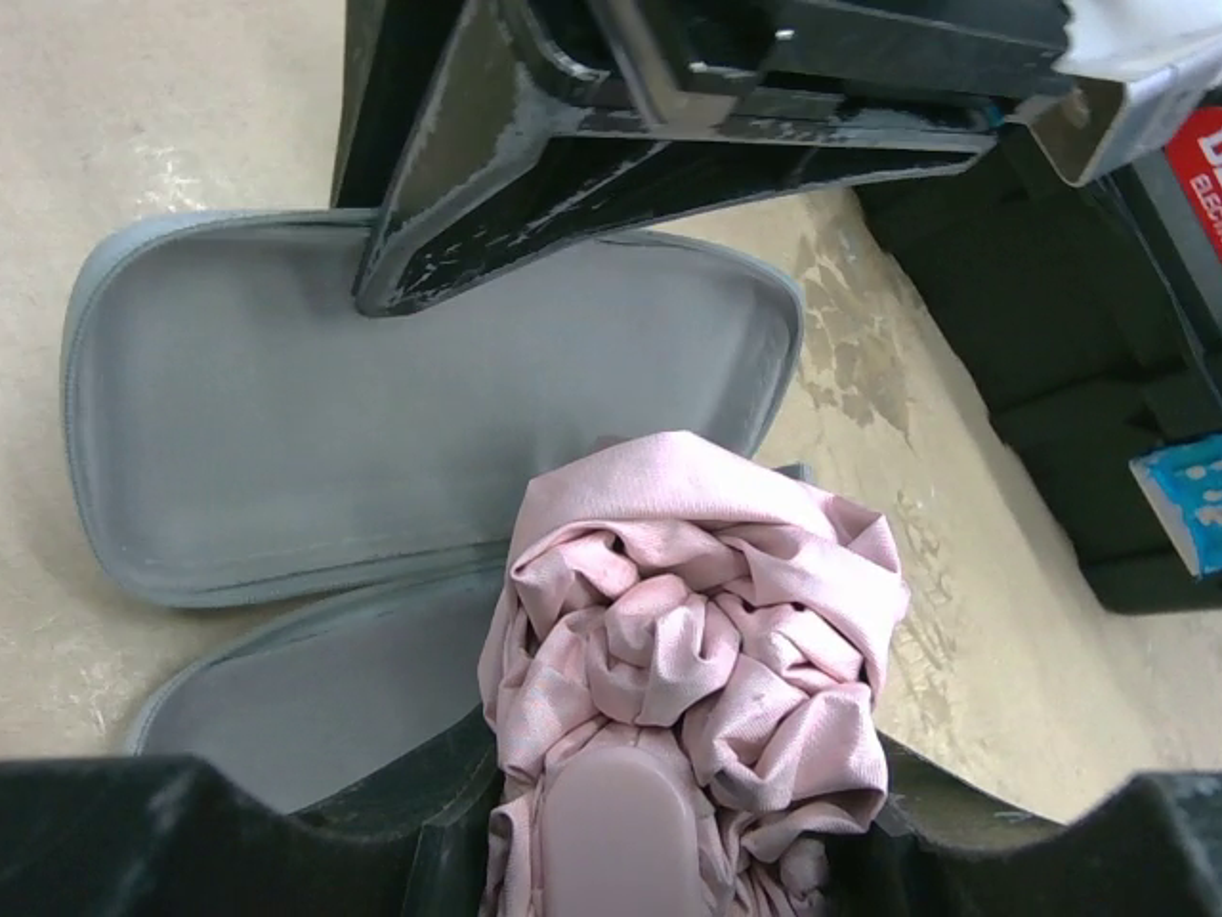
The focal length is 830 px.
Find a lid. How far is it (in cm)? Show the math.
Pixel: (312, 444)
Opposite edges: (65, 413), (779, 396)
Size in pixels = √((779 − 65)² + (413 − 396)²) = 714 px
Real size ≈ 17.0 cm
Distance = focal length × real size ÷ size in pixels = 830 × 17.0 ÷ 714 = 19.8 cm
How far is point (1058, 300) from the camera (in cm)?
35.6
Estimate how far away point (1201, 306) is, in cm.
32.1
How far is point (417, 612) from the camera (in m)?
0.216
